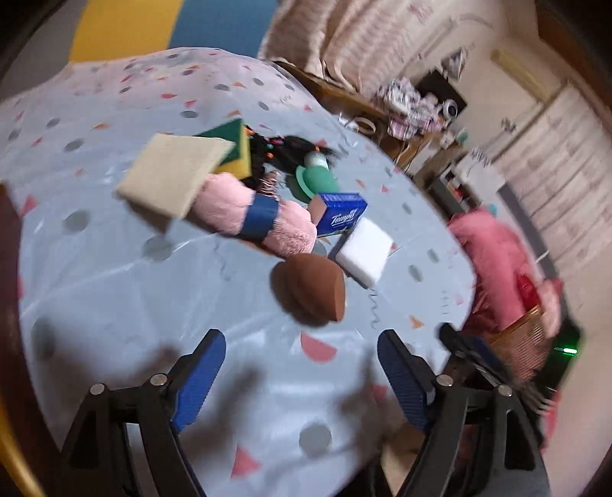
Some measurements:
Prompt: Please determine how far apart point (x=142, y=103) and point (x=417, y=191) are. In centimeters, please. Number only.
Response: 72.0

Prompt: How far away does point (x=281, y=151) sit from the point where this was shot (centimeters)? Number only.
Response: 31.8

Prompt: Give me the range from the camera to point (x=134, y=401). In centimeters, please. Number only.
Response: 5.8

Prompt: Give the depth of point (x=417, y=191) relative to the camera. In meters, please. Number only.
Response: 0.595

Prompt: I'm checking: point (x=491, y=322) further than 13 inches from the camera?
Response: Yep

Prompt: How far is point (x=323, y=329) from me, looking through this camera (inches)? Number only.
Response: 8.8

